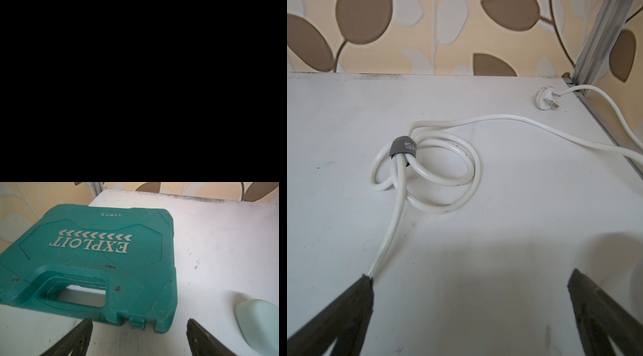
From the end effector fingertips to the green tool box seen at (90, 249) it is 4.2 inches.
